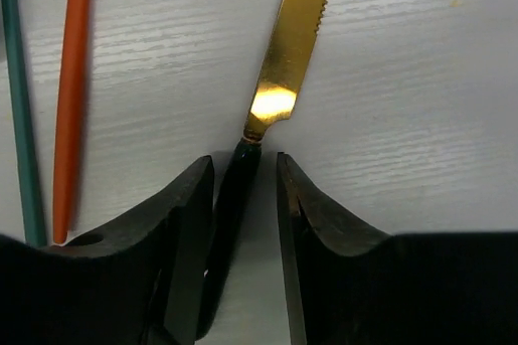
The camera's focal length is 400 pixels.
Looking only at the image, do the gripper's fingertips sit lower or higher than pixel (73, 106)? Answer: The gripper's fingertips are lower in the image.
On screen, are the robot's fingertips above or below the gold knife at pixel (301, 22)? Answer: The robot's fingertips appear below the gold knife at pixel (301, 22) in the picture.
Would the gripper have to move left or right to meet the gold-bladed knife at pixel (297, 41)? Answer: Right, no doubt.
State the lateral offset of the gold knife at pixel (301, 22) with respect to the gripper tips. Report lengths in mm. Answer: Roughly 21 millimeters right.
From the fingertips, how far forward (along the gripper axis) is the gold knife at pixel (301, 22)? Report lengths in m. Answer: 0.035 meters from the fingertips.
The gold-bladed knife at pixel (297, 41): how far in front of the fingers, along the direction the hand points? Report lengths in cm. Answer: 3.1 centimeters along the approach axis.
